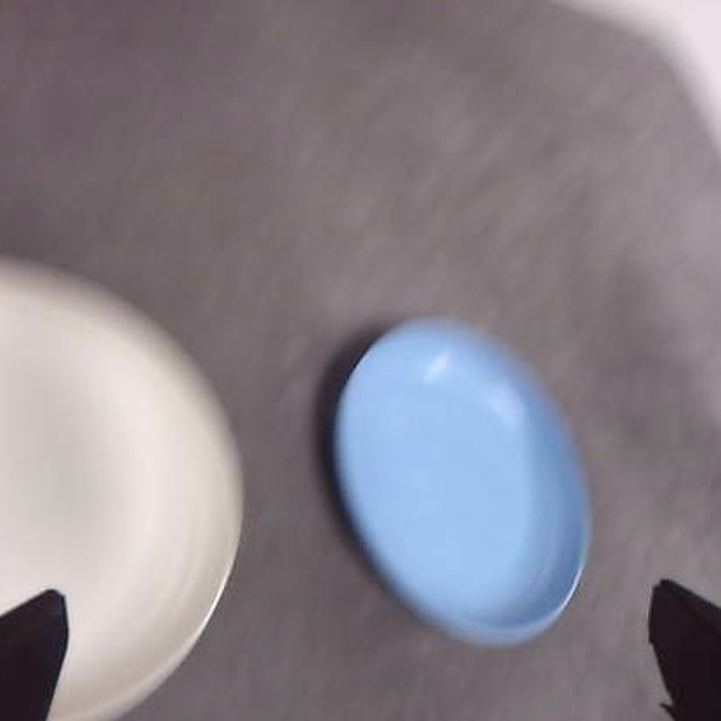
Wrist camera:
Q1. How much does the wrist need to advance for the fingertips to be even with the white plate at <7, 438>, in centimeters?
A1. Approx. 21.8 centimeters.

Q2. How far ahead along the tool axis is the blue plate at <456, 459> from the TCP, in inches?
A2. Approx. 14.1 inches.

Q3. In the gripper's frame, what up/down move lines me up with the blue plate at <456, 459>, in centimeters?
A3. Down by 13.1 centimeters.

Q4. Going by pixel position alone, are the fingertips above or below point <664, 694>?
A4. Above.

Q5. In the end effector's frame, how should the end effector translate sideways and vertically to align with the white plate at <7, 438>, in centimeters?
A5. Left by 15.7 centimeters, down by 5.9 centimeters.

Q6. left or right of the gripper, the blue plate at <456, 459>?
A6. Right.

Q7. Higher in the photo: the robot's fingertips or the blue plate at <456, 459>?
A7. The blue plate at <456, 459>.

